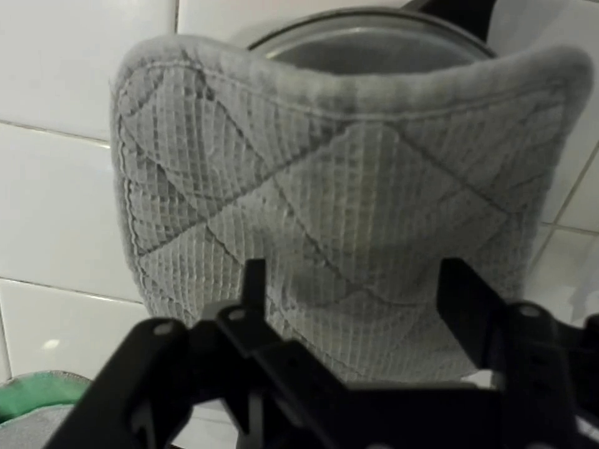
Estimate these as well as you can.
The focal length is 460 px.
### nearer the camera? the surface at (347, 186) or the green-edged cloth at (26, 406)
surface at (347, 186)

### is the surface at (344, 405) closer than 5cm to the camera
nope

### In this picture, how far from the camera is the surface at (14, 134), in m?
0.24

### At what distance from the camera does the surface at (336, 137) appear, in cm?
12

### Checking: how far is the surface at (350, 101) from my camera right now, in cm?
11

